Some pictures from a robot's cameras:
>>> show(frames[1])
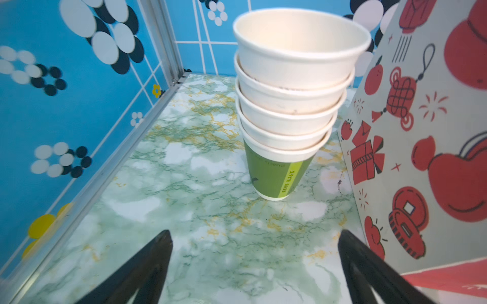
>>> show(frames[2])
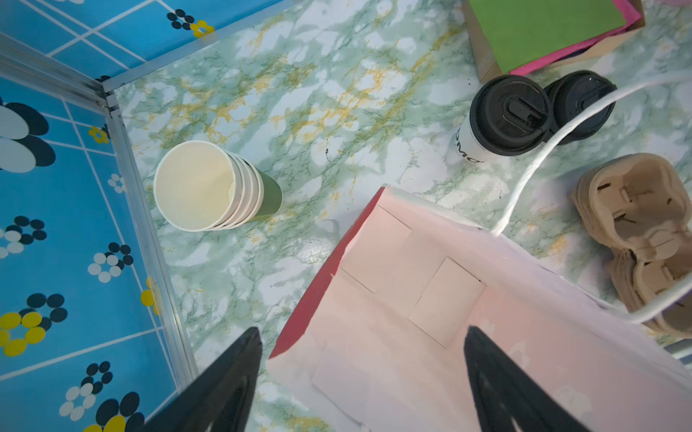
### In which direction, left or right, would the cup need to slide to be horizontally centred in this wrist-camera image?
right

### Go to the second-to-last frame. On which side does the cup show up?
right

